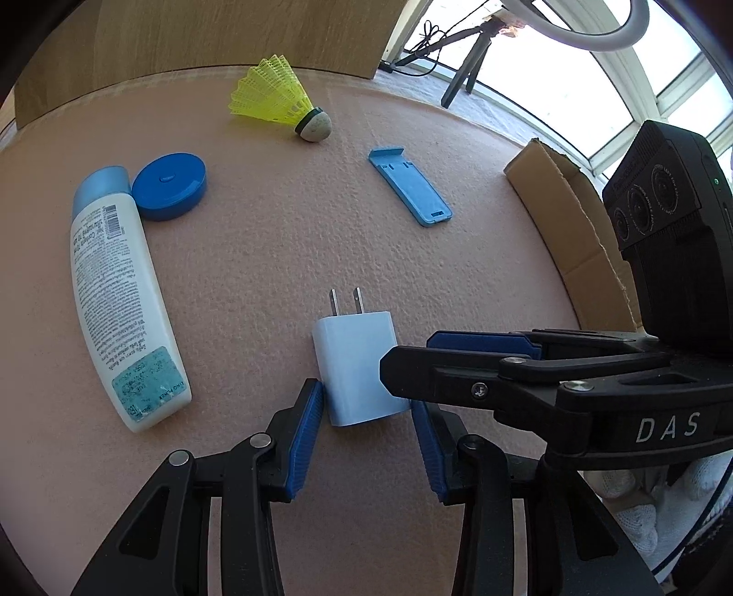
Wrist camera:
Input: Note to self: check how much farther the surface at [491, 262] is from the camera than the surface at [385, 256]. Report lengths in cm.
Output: ~3.9 centimeters
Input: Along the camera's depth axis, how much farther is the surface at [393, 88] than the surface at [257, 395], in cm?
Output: ~17.4 centimeters
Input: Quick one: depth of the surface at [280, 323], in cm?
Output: ~13.3 centimeters
